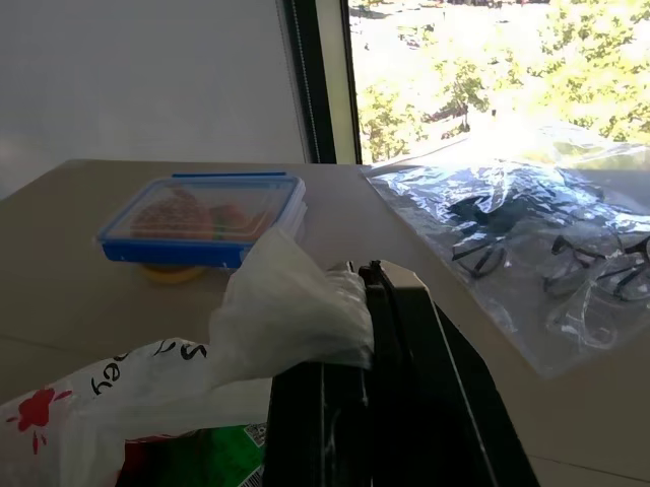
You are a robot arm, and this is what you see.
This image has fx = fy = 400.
point (390, 275) z-depth = 79 millimeters
point (313, 218) depth value = 497 millimeters
closer one (point (522, 264), point (314, 84)) = point (522, 264)
depth at point (457, 190) = 486 millimeters
point (457, 191) depth from viewpoint = 484 millimeters
viewer distance to point (496, 203) = 437 millimeters
spatial distance point (522, 264) to point (457, 190) = 147 millimeters
3D distance between point (457, 191) and point (496, 203) = 57 millimeters
